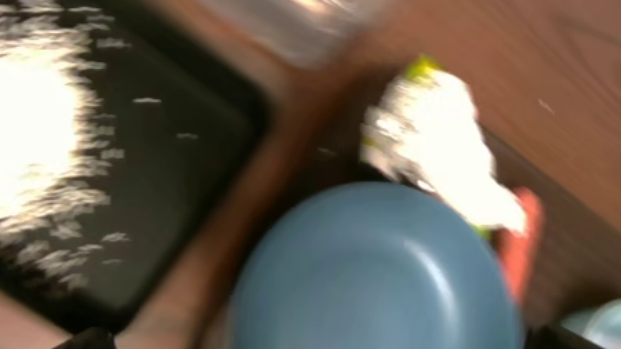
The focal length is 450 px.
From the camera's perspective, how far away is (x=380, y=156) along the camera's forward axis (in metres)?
0.333

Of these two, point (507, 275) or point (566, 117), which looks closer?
point (507, 275)

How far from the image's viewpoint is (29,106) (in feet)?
0.945

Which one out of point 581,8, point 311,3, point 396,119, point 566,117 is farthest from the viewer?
point 581,8

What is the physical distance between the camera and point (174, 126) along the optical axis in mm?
316

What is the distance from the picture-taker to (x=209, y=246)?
0.306 meters

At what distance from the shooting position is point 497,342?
31.8cm

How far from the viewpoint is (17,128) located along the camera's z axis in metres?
0.283

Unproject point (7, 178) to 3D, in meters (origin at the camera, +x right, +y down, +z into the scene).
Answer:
(-0.184, 0.003, 0.275)

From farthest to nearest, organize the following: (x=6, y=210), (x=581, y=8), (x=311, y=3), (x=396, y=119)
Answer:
(x=581, y=8), (x=311, y=3), (x=396, y=119), (x=6, y=210)

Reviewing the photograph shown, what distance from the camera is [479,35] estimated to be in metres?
0.435

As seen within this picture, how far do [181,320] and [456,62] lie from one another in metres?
0.322

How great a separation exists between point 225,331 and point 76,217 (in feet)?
0.394

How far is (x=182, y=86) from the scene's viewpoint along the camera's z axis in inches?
12.77

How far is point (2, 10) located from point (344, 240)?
27.6 cm

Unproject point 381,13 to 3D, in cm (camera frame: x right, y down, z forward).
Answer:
(6.3, -14.3, 40.2)

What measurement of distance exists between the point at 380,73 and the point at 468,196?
0.127 metres

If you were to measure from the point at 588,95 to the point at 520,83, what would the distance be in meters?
0.090

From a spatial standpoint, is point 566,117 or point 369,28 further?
point 566,117

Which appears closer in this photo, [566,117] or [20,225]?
[20,225]

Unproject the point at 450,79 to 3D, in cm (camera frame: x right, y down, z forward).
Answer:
(11.2, -7.6, 35.8)

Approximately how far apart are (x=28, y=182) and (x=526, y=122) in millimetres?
414

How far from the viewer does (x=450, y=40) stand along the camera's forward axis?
42.1cm
